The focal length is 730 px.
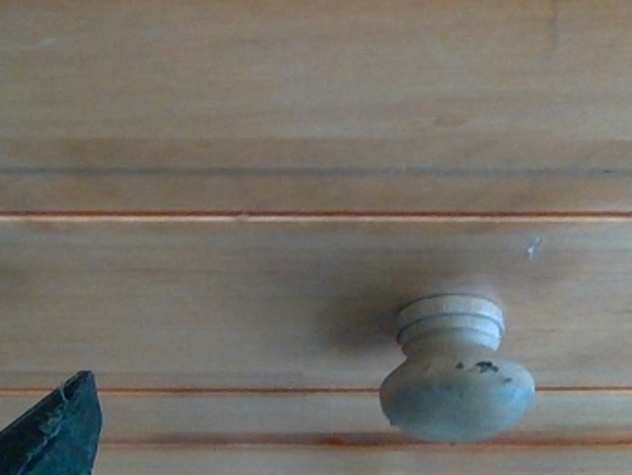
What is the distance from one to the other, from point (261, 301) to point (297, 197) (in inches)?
1.16

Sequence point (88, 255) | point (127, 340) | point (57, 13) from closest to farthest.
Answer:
point (57, 13), point (88, 255), point (127, 340)

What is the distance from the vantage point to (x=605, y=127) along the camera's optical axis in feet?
0.256

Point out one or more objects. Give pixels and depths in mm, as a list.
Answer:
- pale knob [455, 376]: 104 mm

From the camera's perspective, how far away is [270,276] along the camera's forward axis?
107 millimetres

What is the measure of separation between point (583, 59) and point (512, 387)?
5.2cm

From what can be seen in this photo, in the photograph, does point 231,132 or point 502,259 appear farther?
point 502,259

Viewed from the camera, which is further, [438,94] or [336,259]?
[336,259]

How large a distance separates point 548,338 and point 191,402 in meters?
0.075

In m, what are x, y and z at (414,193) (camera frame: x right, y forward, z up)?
(0.012, 0.089, 0.005)

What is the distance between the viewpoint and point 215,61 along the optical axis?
2.77 inches

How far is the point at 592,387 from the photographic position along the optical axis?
0.148 meters

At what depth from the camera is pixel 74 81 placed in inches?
2.84

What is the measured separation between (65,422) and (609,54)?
7.3 centimetres

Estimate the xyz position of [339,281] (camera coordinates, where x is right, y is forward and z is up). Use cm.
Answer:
(0.4, 10.9, -0.7)

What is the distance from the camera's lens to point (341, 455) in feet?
0.638

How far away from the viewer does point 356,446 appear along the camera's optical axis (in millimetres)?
188

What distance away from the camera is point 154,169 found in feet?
0.277
